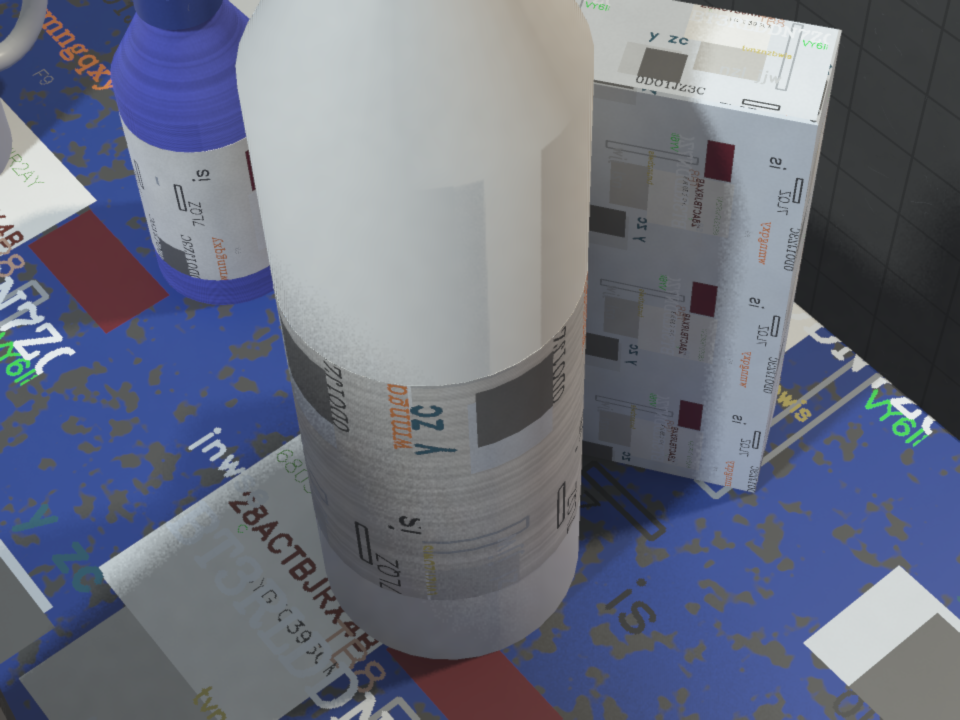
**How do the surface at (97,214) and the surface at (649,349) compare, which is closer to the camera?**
The surface at (649,349)

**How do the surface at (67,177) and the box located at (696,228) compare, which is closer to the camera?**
The box located at (696,228)

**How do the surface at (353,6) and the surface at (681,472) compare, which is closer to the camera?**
The surface at (353,6)

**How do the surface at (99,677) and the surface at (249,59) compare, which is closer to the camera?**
The surface at (249,59)

